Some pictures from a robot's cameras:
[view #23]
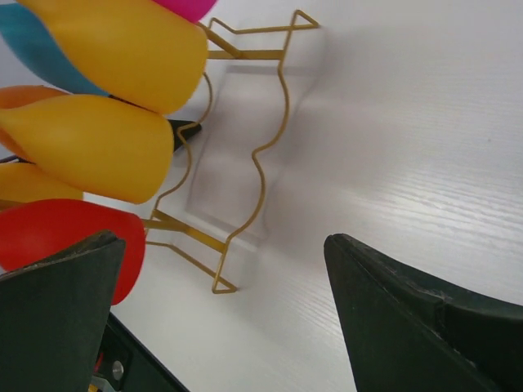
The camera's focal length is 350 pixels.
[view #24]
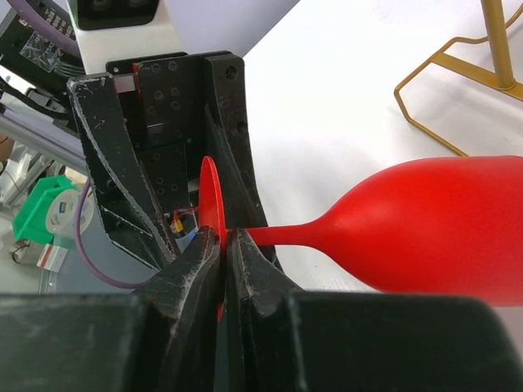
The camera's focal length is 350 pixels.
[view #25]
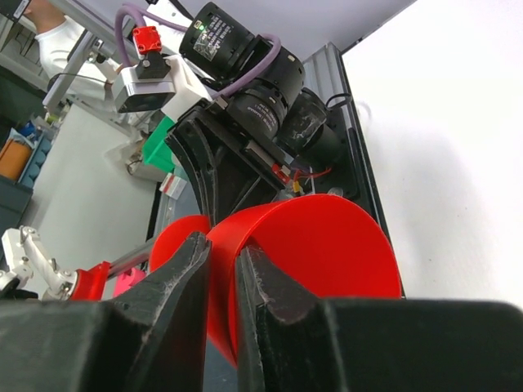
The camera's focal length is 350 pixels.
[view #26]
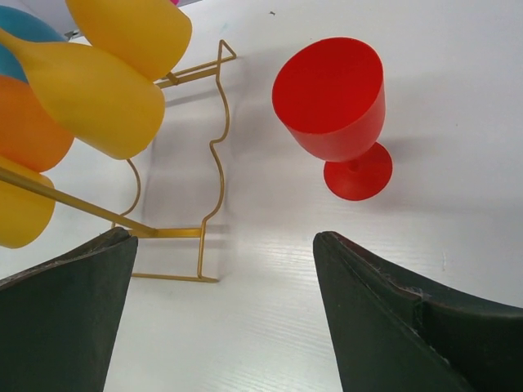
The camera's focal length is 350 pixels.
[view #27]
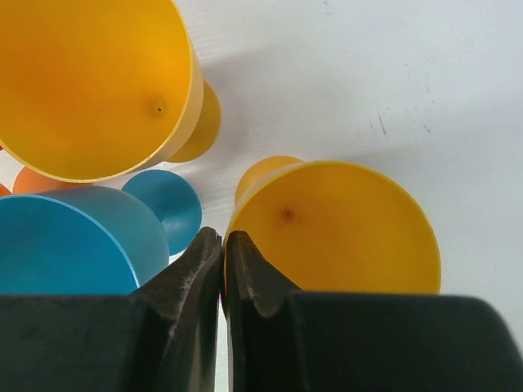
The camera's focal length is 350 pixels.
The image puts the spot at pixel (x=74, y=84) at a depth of 16.4 cm.
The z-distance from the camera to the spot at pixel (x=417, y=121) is 29.5 cm.
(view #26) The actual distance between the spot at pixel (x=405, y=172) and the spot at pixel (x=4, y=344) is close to 38.9 cm.
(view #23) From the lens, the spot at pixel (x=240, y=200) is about 46.6 cm away.
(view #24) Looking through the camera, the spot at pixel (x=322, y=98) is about 49.1 cm away.
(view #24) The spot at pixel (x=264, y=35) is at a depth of 71.2 cm.
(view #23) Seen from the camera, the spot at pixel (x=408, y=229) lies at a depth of 33.6 cm.
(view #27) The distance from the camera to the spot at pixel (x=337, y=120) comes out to 29.3 cm.
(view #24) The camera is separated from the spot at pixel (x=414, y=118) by 39.2 cm.
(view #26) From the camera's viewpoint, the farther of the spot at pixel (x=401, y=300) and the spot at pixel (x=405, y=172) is the spot at pixel (x=405, y=172).
